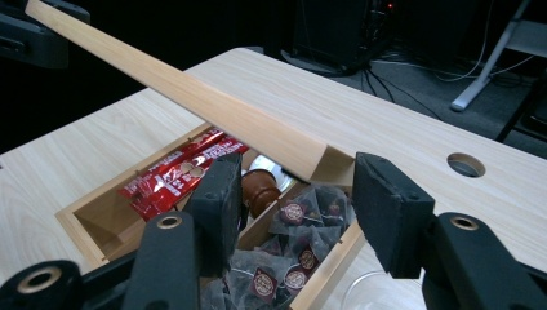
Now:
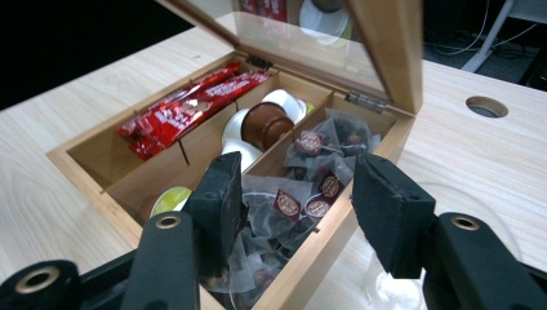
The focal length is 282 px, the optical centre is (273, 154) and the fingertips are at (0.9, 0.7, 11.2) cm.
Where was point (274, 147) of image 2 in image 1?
[261, 217]
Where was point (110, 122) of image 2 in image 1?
[113, 182]
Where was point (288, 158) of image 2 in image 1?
[274, 223]
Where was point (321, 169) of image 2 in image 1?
[301, 242]
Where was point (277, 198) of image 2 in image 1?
[254, 279]
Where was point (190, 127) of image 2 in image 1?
[185, 193]
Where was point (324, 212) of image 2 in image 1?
[302, 283]
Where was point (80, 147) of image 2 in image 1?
[85, 208]
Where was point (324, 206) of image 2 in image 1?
[301, 277]
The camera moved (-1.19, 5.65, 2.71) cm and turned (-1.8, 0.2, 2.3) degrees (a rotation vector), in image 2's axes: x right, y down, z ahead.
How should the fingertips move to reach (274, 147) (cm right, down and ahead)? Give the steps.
Match in image 1: (261, 217)
Lens distortion: small
With the camera's turn undone = (261, 217) rotated by (1.8, -0.2, -2.3) degrees = (262, 208)
Parallax in y = 208 - 147 = 61 px
Pixels from centre = 208 - 154 = 54 px
Depth = (focal length * move down - pixels from centre * move ahead) / parallax = (282 * 5.65 - 54 * 2.71) / 61 = (1593.3 - 146.34) / 61 = 1446.96 / 61 = 23.7 cm
Right of the camera = (x - centre x) * depth / focal length = (274 - 273) * 23.7 / 282 = 0.1 cm
Down from the camera = (y - centre y) * depth / focal length = (147 - 154) * 23.7 / 282 = -0.6 cm
From the fingertips = (right, down, depth) - fingertips = (0.1, -0.6, 23.7) - (0.9, 0.7, 11.2) = (-0.8, -1.3, 12.5) cm
Between the fingers? no
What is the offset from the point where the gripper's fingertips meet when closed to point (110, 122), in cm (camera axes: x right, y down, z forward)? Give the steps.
Match in image 1: (113, 182)
Lens distortion: small
With the camera's turn undone = (113, 182) rotated by (1.8, -0.2, -2.3) degrees = (113, 180)
Parallax in y = 180 - 122 = 58 px
Pixels from centre = 180 - 154 = 26 px
Depth = (focal length * move down - pixels from centre * move ahead) / parallax = (282 * 5.65 - 26 * 2.71) / 58 = (1593.3 - 70.46) / 58 = 1522.84 / 58 = 26.3 cm
Right of the camera: about -15.4 cm
Down from the camera: about -3.1 cm
From the fingertips = (right, down, depth) - fingertips = (-15.4, -3.1, 26.3) - (0.9, 0.7, 11.2) = (-16.3, -3.8, 15.1) cm
Between the fingers? no
